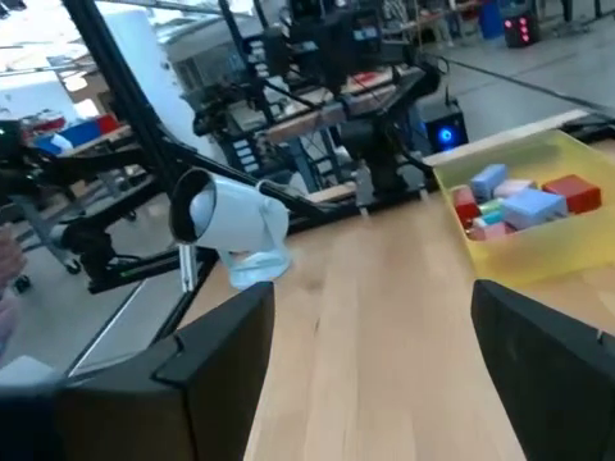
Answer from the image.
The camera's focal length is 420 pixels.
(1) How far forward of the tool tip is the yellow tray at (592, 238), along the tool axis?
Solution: 27.9cm more.
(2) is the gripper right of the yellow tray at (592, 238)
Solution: No
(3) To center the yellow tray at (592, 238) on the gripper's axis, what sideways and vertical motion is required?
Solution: The gripper should go 23.6cm right and 9.6cm down.
